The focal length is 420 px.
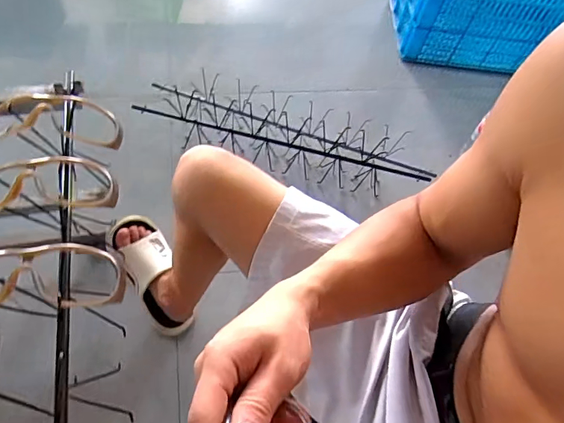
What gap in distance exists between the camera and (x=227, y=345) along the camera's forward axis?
26.1 cm

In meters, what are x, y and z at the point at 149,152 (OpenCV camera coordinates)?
(-0.345, -0.155, 1.084)

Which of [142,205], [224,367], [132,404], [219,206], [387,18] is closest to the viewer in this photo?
[224,367]

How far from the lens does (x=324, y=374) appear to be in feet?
1.60

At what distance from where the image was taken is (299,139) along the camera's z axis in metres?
1.02

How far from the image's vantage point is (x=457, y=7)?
1.30 m

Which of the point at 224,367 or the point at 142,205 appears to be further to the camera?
the point at 142,205

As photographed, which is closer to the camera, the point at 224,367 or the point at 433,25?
the point at 224,367

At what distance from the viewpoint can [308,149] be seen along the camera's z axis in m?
1.01

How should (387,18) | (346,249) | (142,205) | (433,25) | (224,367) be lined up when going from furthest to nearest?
1. (387,18)
2. (433,25)
3. (142,205)
4. (346,249)
5. (224,367)

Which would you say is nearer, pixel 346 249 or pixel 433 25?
pixel 346 249

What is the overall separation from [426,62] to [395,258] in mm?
1222

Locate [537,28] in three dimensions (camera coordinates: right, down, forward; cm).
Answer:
(80.8, -58.2, 140.9)

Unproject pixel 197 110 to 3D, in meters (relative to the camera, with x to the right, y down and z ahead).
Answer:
(-0.208, -0.248, 1.028)

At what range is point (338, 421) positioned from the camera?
1.503 ft

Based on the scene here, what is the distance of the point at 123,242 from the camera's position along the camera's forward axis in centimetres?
75.6

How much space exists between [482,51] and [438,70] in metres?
0.15

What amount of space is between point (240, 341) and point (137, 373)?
0.58 metres

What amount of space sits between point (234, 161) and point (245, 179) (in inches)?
1.11

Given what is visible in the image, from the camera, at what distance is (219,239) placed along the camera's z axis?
48.9 centimetres

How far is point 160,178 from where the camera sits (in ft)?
3.73

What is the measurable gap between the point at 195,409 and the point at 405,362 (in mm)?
253
